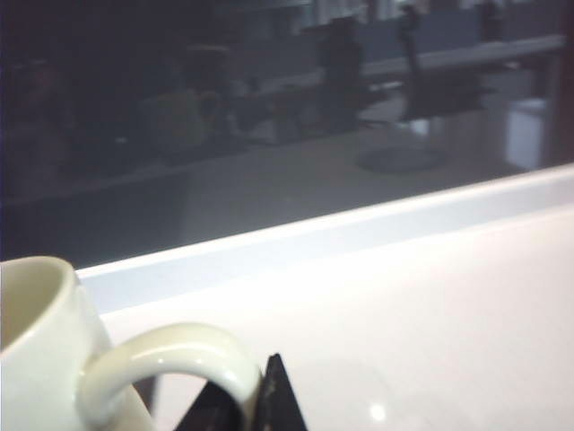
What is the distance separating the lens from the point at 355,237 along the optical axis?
0.481m

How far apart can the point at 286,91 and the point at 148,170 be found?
6.65 inches

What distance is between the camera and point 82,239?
44.1cm

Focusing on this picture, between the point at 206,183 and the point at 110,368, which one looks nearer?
the point at 110,368

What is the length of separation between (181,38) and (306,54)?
0.411 feet

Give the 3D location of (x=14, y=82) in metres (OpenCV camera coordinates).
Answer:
(-0.258, -0.123, 0.380)

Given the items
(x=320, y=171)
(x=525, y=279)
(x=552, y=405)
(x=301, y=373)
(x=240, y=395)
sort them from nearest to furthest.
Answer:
(x=240, y=395)
(x=552, y=405)
(x=301, y=373)
(x=525, y=279)
(x=320, y=171)

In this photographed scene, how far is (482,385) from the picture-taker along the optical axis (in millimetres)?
293

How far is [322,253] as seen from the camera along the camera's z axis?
47.9 centimetres

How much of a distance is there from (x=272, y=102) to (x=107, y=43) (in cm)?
16.6

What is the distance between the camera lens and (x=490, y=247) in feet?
1.569

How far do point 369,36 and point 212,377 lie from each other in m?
0.428

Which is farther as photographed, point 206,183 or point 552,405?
point 206,183

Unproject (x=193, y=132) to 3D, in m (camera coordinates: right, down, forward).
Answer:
(-0.104, -0.086, 0.430)

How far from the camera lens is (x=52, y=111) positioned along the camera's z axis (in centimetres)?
39.5

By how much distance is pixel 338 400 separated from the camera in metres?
0.300

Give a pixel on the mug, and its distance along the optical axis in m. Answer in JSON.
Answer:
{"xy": [54, 360], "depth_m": 0.078}

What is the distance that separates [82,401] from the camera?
0.080m
